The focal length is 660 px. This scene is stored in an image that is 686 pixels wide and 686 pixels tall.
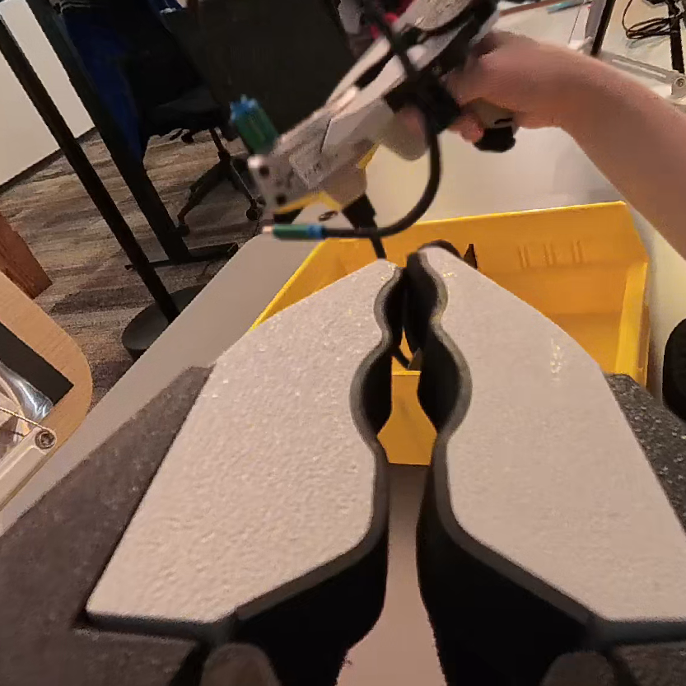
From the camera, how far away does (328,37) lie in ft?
5.452

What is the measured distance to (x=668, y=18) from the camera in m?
1.232

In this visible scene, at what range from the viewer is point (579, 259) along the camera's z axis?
55.9 centimetres

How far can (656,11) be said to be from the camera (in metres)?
1.360

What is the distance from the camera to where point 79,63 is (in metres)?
2.483

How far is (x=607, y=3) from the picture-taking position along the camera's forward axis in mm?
661
